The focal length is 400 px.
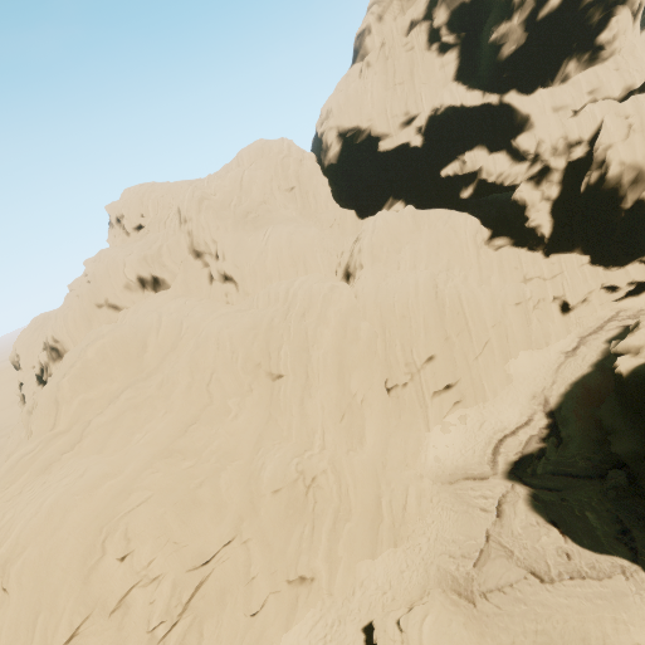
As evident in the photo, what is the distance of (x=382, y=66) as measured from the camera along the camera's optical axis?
48.7 metres

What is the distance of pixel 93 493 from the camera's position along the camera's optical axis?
18.7 meters

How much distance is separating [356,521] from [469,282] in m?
22.7

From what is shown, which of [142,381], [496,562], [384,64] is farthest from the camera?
[384,64]

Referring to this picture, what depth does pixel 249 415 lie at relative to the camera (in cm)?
2635

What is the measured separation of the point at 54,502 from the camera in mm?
18017

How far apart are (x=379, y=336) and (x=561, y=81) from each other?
98.0 ft

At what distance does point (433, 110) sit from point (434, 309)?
85.7 ft

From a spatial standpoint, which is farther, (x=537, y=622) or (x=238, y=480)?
(x=238, y=480)

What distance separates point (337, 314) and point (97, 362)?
16.2 meters

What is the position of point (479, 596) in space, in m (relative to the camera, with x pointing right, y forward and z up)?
(7.26, 18.90, -12.64)

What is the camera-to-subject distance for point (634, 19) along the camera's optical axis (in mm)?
34072

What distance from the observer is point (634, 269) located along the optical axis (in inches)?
1437

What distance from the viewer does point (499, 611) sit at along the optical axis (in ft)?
59.1

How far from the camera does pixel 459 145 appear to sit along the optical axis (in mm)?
43387

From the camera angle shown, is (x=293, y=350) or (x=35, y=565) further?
(x=293, y=350)

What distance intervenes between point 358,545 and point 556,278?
30068mm

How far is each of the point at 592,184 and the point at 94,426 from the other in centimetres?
4156

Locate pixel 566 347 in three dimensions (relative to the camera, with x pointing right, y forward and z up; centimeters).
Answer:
(2059, 3400, -208)

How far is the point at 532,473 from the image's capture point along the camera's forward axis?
78.7 feet

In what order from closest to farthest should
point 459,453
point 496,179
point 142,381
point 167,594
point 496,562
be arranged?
point 167,594, point 496,562, point 142,381, point 459,453, point 496,179

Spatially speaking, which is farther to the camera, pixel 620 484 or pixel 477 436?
pixel 477 436

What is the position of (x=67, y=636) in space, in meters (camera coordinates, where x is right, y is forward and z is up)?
(-9.75, 15.68, -11.98)
